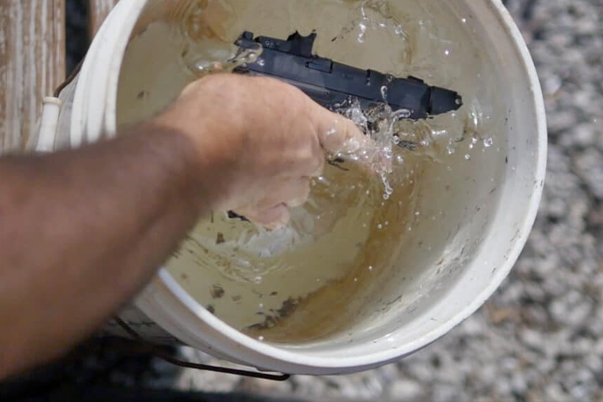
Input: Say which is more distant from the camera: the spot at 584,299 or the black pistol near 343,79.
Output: the spot at 584,299
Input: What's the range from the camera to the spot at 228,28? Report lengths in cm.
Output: 81.8 cm
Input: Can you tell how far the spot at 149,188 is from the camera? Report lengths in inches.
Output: 20.7 in
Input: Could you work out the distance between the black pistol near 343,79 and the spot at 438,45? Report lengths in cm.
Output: 8.4 cm
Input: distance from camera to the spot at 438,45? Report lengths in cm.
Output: 80.7 cm
